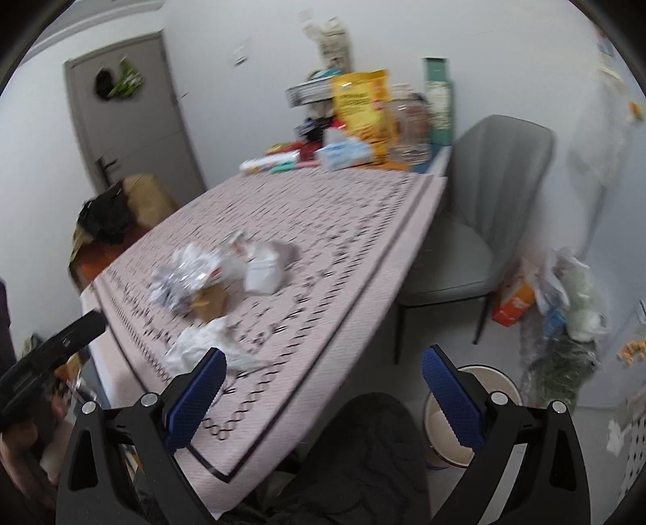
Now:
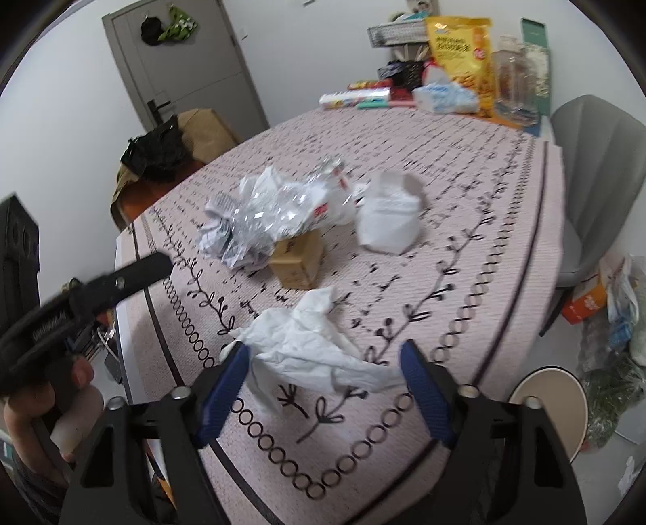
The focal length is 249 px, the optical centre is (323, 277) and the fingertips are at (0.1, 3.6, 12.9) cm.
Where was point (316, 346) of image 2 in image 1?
[210, 344]
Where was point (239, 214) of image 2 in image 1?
[173, 277]
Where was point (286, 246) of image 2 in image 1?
[201, 295]
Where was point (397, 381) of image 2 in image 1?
[263, 366]
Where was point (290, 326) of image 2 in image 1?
[198, 335]
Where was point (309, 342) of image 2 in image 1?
[207, 342]
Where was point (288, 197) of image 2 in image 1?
[200, 265]
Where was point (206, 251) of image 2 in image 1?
[155, 303]
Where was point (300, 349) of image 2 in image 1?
[203, 346]
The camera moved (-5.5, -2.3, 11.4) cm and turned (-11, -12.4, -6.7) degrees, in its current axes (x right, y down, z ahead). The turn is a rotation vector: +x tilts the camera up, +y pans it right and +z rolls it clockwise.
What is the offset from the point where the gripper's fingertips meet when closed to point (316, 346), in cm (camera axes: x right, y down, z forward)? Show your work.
Match in image 1: (210, 344)
Lens distortion: too large to triangulate
Depth ≈ 11.4 cm
Right of the camera = (x − centre x) × depth / focal length = (316 − 323) × 11.4 / 249 = -0.3 cm
Down from the camera = (y − centre y) × depth / focal length = (346 − 277) × 11.4 / 249 = 3.2 cm
Offset = (right, down, depth) − fingertips = (-0.3, 3.2, 11.4) − (0.1, 3.6, 12.9) = (-0.4, -0.4, -1.5) cm
Between the fingers? yes
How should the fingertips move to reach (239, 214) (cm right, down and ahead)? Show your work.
Match in image 1: (173, 277)
Lens distortion: too large to triangulate
Depth ≈ 17.7 cm
Right of the camera ≈ -6.3 cm
Down from the camera ≈ -4.8 cm
Offset = (right, down, depth) − fingertips = (-6.3, -4.8, 17.7) − (0.1, 3.6, 12.9) = (-6.4, -8.4, 4.8) cm
Between the fingers? no
